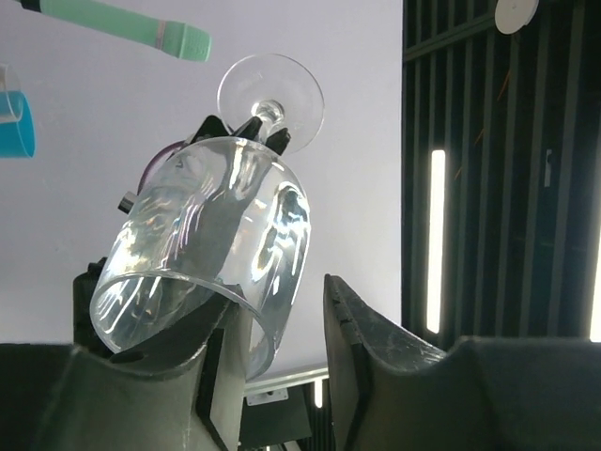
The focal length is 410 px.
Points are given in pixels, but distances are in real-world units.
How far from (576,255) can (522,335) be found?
525mm

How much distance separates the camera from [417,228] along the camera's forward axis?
9.238 feet

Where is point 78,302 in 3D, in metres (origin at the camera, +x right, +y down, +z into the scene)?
(-0.197, 0.068, 0.353)

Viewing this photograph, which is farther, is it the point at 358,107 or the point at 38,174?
the point at 358,107

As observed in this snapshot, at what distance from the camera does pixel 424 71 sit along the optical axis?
102.01 inches

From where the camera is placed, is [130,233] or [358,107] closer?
[130,233]

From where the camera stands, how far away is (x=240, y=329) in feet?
0.346

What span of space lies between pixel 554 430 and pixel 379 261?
3.400ft

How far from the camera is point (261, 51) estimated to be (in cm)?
86.4

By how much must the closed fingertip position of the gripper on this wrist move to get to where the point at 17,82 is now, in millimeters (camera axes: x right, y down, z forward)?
(-299, -173, 277)

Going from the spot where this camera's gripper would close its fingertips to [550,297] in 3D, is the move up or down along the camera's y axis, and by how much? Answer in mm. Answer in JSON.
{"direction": "down", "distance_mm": 337}

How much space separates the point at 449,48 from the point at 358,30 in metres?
1.711

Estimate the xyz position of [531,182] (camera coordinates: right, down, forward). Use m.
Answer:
(1.150, -0.213, 2.025)

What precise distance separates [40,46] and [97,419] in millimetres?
881

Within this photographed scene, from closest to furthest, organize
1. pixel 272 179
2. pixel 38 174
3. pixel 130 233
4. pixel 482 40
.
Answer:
pixel 130 233 → pixel 272 179 → pixel 38 174 → pixel 482 40

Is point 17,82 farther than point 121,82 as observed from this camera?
No

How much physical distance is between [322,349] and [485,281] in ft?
5.435

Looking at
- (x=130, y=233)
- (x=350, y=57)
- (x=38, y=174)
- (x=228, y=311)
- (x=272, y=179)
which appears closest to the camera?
(x=228, y=311)

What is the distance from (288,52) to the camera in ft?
2.908

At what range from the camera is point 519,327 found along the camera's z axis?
85.91 inches

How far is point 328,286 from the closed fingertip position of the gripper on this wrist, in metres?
0.029

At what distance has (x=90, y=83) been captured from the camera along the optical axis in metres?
0.750

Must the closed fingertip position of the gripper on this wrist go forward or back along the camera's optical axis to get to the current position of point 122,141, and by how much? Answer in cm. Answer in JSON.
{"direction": "forward", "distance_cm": 63.5}

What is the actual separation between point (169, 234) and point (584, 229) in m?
2.215

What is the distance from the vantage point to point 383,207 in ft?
3.377

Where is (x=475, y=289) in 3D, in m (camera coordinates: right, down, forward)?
(1.050, 0.386, 2.443)

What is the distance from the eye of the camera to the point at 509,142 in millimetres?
2053
